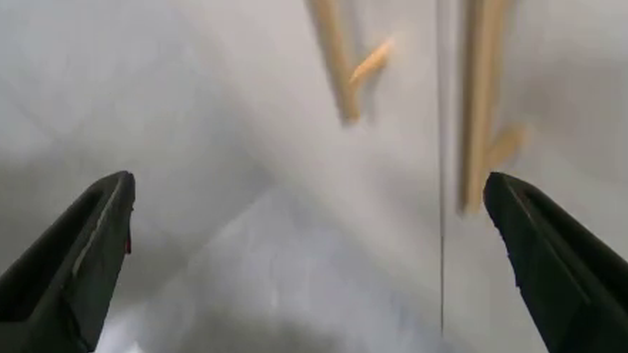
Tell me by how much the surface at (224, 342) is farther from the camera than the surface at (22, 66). Approximately 28.5 cm.
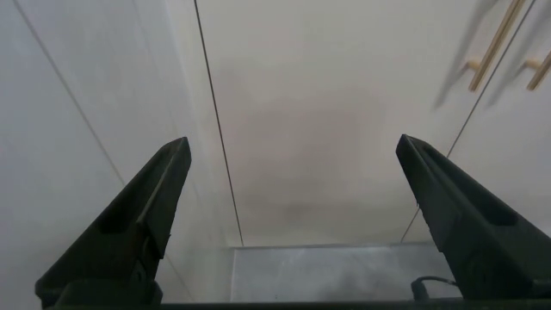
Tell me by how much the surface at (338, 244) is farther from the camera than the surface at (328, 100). Approximately 30.7 cm.
